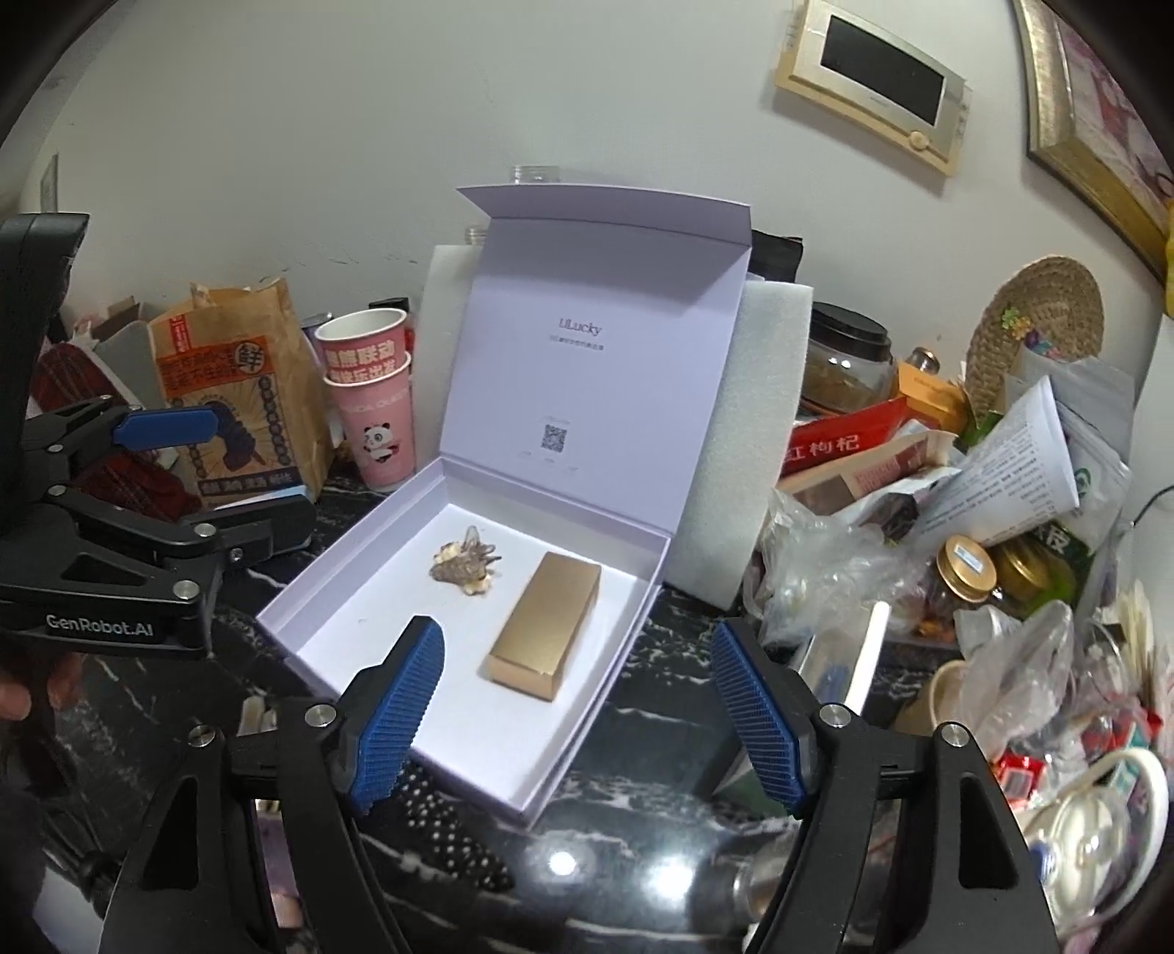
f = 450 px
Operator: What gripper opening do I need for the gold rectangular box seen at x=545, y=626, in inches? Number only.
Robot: 1.8
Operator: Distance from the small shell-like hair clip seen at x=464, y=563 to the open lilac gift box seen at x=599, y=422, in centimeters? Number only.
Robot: 14.9
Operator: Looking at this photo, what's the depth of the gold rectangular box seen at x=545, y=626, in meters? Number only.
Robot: 0.288
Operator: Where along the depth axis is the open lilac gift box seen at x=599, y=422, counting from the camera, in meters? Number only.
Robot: 0.335
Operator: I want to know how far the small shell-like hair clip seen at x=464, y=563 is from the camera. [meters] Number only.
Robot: 0.339
